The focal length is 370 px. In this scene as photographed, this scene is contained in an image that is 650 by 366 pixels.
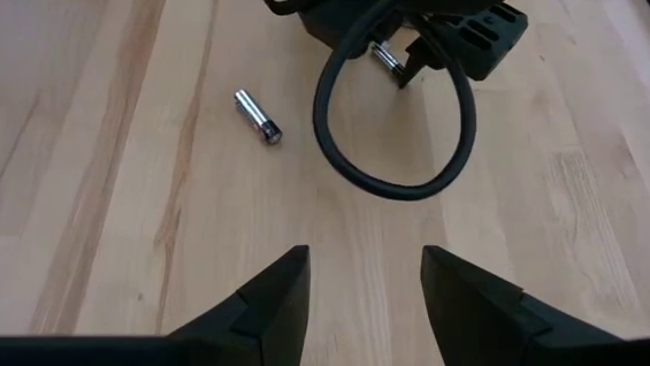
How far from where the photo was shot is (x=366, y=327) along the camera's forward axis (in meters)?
0.233

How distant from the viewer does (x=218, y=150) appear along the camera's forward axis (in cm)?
28.2

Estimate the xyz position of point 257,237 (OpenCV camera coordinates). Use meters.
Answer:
(-0.046, 0.037, 0.253)

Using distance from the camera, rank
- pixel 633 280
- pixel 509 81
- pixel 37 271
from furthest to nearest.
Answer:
pixel 509 81
pixel 633 280
pixel 37 271

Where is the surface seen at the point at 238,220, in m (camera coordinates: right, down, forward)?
(-0.059, 0.026, 0.258)

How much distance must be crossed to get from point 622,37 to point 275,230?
438mm

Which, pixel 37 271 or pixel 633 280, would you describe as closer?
pixel 37 271

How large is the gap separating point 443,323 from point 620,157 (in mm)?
337

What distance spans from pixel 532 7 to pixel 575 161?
7.96 inches

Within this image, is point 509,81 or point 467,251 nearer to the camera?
point 467,251

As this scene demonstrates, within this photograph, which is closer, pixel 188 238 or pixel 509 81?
pixel 188 238

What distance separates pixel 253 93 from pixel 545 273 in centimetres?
26.3

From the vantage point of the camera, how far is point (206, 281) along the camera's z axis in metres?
0.236

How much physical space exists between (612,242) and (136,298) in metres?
0.345

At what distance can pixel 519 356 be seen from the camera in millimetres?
58

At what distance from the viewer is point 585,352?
45 mm

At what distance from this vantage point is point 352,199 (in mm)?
275

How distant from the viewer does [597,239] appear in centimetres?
28.1

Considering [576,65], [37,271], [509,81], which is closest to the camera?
[37,271]

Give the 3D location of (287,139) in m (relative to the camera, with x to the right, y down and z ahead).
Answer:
(-0.029, -0.033, 0.293)

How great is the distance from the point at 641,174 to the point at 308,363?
32.4cm

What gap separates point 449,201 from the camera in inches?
11.14

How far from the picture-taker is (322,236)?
0.259 meters
